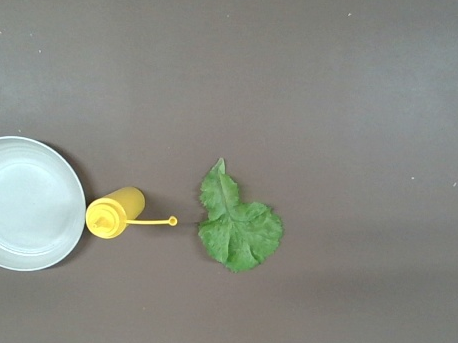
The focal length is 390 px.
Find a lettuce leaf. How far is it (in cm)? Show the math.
Location: (240, 233)
Endpoints: (201, 192), (265, 257)
Size in the image = √((265 - 201)² + (257 - 192)²) = 91 px
True size ≈ 13.9 cm
Distance = focal length × true size / size in the image = 390 × 13.9 / 91 = 59.6 cm
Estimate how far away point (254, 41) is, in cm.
53.5
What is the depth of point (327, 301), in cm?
61.2
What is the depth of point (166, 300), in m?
0.614
